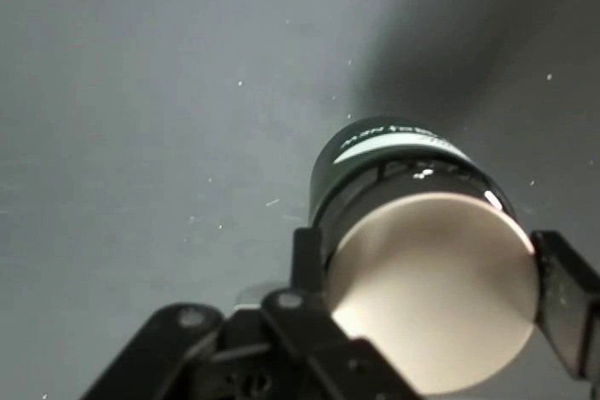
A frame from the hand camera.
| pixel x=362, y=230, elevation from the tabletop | 21.3 centimeters |
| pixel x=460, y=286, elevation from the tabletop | 21.2 centimeters |
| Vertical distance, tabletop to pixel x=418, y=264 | 21.3 centimeters |
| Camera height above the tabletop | 35.8 centimeters |
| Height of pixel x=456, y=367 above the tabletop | 21.4 centimeters |
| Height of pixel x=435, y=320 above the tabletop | 21.3 centimeters |
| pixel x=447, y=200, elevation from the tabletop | 21.0 centimeters |
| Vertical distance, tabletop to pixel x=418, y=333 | 21.4 centimeters |
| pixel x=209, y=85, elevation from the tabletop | 0.0 centimeters |
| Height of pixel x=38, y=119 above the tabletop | 0.0 centimeters |
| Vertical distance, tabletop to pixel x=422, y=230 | 21.2 centimeters |
